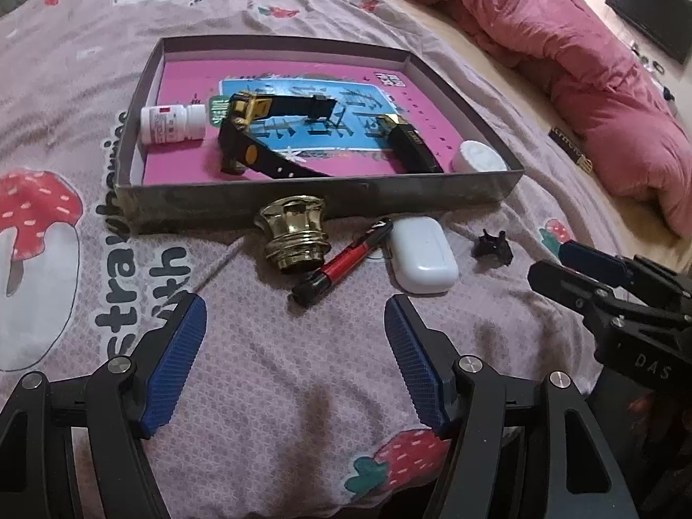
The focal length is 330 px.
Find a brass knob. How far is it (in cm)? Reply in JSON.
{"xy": [296, 248], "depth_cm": 17.2}
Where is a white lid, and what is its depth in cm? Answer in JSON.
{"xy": [475, 157], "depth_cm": 24.6}
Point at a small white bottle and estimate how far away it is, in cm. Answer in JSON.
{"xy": [170, 124], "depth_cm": 20.4}
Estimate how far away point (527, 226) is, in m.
0.239
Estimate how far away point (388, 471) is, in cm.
12.4
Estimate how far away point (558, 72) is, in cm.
49.6
